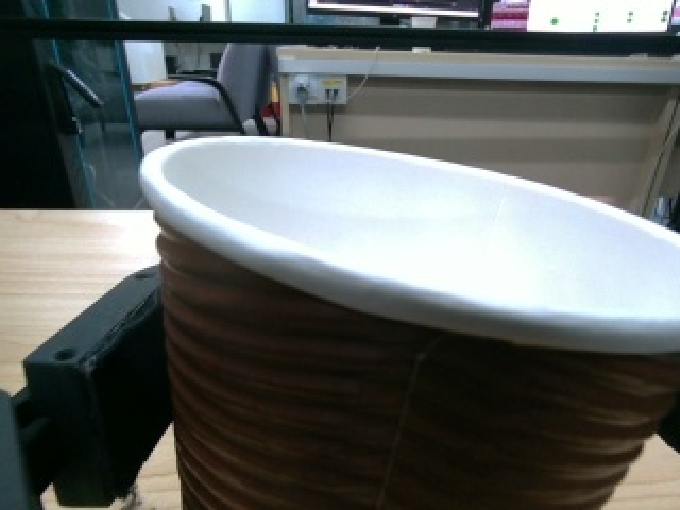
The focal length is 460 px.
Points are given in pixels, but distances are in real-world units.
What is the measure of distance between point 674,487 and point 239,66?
3.27 meters

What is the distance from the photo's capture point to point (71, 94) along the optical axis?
4.474 feet

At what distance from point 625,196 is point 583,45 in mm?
706

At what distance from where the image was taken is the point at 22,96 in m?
1.20

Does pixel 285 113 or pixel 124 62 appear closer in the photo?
pixel 285 113

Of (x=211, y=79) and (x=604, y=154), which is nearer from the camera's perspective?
(x=604, y=154)

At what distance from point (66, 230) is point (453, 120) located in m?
1.24

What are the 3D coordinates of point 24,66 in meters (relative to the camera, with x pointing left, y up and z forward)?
(0.784, 0.469, 1.179)

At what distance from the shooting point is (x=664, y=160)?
139.1cm

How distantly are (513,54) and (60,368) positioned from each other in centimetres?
145.2

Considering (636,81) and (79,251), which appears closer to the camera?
(79,251)

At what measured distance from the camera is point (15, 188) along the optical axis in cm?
124.7

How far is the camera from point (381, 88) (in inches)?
53.19

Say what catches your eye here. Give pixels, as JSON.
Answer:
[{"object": "cup", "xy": [423, 351]}]

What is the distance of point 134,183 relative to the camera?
185.3cm

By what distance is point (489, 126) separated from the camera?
1.39 m

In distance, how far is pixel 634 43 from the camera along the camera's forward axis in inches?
38.42

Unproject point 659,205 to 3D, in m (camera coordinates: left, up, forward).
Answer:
(-1.044, 0.163, 1.447)
